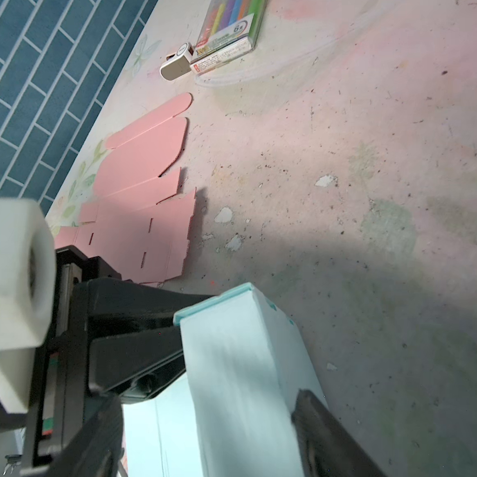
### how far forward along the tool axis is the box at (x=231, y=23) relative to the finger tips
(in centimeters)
I'd say 40.3 cm.

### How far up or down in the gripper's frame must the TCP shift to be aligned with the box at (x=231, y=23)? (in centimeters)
Go 17.4 cm up.

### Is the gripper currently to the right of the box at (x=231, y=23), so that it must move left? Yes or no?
No

